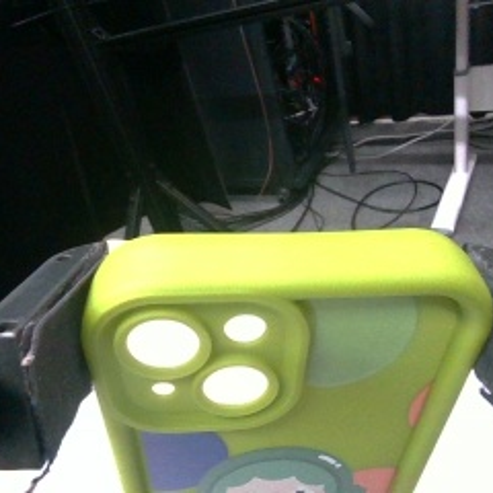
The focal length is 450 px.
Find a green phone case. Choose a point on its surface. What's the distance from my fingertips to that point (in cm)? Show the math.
Where the fingertips would meet: pixel (270, 271), depth ≈ 11.2 cm
Green phone case: pixel (282, 346), depth ≈ 7.9 cm
Forward = object depth - fingertip depth = 7.9 - 11.2 = -3.3 cm
Right of the fingertips ≈ -0.1 cm
Down from the fingertips ≈ 1.1 cm
Total distance = √(forward² + right² + down²) = √((-3.3)² + (-0.1)² + 1.1²) = 3.5 cm
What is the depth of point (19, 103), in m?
1.25
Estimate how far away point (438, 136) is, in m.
1.90
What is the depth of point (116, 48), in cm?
134.8
